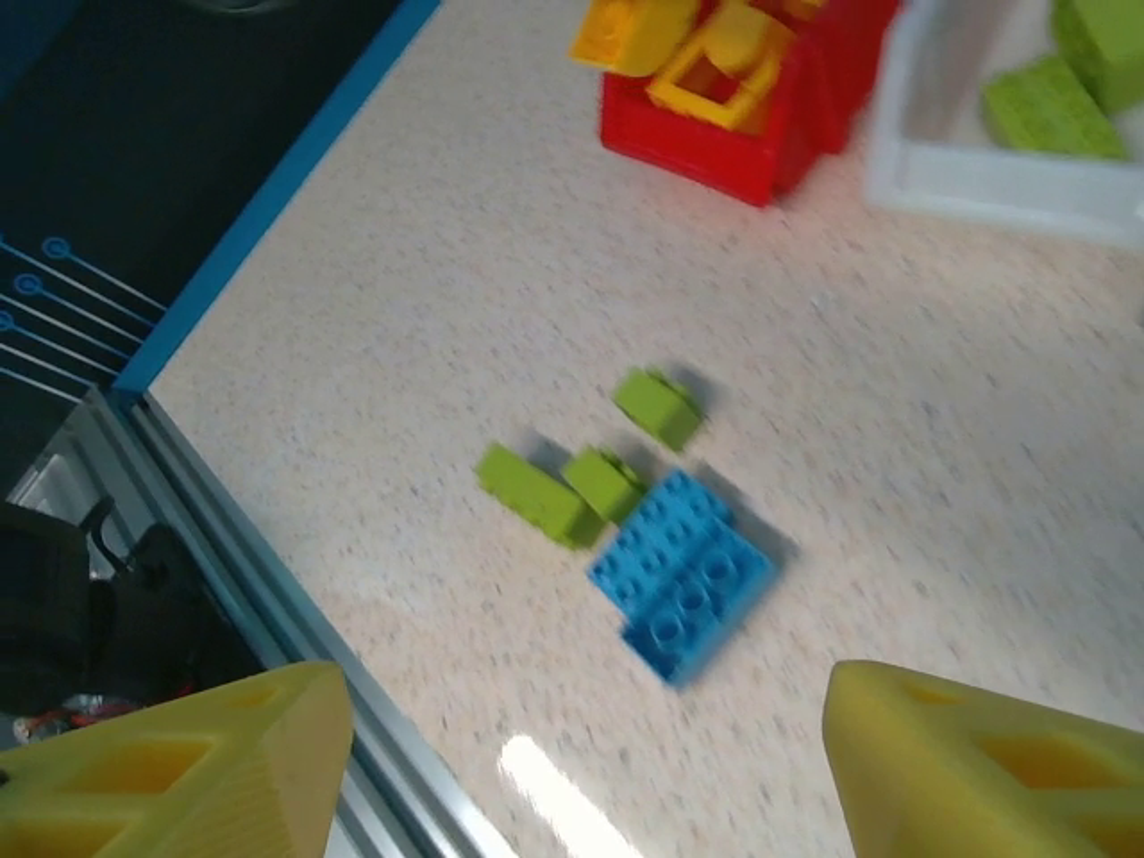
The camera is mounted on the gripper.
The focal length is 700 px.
Prompt: Quick check: width of the small green brick seen at <597, 472>? Answer in cm. Number only.
Response: 2.4

Prompt: check: width of the studded blue brick seen at <676, 517> < 8 centimetres? Answer yes or no.
Response: Yes

Prompt: The white bin seen at <935, 161> from the small green brick seen at <597, 472>, distance? Answer in cm. Number only.
Response: 19.0

Prompt: Along its longest axis, how long is the small green brick seen at <597, 472>? Answer in cm. Number only.
Response: 3.5

Prompt: Figure out the length of the studded blue brick seen at <676, 517>. Answer in cm. Number only.
Response: 6.2

